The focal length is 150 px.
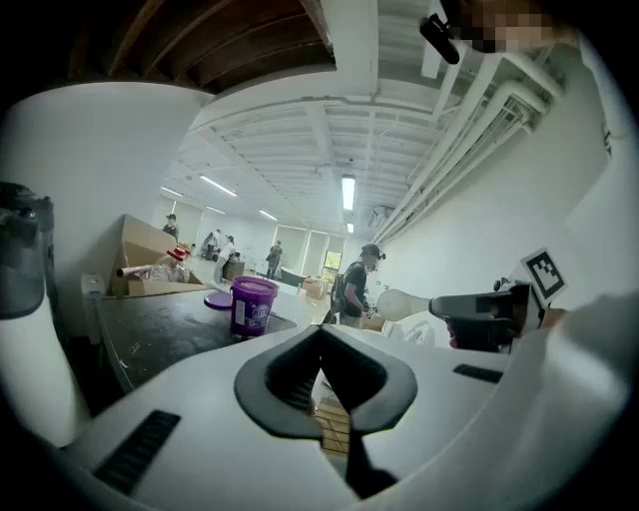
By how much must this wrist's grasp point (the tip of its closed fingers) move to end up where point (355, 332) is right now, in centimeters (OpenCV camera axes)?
(1.7, 0.0, -1.9)

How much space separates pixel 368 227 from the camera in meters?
4.310

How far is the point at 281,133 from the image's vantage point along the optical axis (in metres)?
1.656

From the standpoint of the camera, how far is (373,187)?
2.494 metres

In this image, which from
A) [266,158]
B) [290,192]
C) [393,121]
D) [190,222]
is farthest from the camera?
[190,222]

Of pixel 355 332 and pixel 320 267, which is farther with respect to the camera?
pixel 320 267

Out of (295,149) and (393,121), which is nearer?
(393,121)

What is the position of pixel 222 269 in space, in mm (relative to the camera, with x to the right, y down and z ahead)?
(-2775, 543, 3960)

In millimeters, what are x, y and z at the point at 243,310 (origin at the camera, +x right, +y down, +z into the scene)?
(-241, 193, 442)

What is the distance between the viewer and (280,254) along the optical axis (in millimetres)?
4623

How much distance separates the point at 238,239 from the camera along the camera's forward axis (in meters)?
4.530

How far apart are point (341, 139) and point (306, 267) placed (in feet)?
12.423

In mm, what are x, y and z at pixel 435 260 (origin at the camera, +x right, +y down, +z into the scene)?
(1603, 130, 1742)

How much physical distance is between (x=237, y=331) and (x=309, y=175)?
281.8 centimetres

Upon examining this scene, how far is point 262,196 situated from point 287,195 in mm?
792

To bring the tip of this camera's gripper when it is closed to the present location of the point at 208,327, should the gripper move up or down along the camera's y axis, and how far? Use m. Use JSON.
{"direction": "down", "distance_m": 0.193}

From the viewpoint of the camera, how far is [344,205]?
2793mm

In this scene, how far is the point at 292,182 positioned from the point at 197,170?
2386 mm

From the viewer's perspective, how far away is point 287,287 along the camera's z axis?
325.1cm

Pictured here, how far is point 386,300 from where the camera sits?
207 millimetres

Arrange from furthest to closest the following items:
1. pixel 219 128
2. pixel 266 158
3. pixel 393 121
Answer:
1. pixel 266 158
2. pixel 219 128
3. pixel 393 121

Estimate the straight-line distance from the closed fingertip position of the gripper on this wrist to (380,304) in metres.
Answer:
0.136

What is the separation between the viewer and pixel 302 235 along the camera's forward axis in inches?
188.83

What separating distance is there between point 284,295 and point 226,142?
3.007 metres

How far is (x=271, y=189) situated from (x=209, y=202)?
2.306 meters

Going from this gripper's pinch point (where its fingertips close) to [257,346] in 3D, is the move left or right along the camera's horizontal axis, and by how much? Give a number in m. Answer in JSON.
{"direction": "left", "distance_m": 0.041}

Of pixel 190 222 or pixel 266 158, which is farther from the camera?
pixel 190 222
